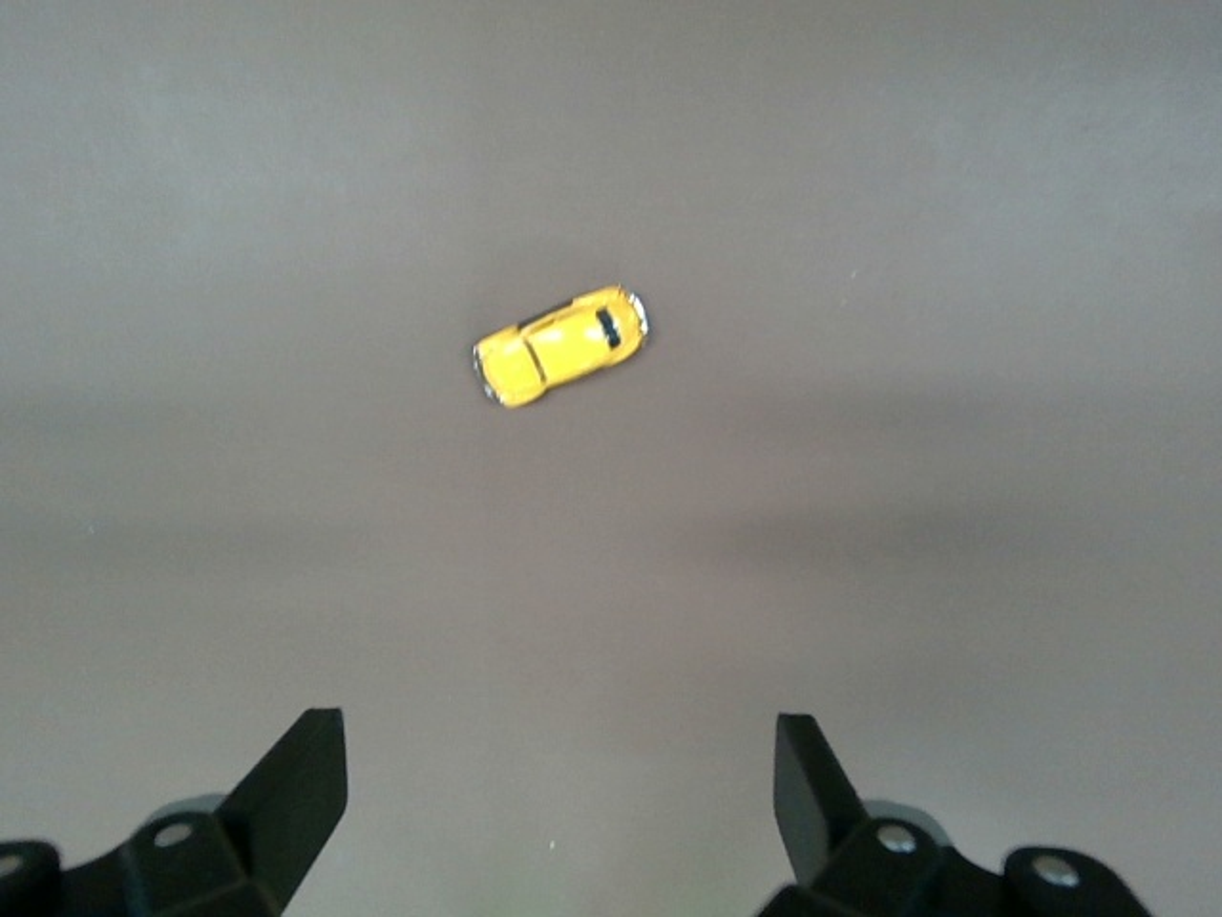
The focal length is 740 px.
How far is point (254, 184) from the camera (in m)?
0.461
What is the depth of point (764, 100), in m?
0.453
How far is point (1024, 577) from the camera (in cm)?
53.4
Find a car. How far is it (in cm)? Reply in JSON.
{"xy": [592, 333], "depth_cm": 45.5}
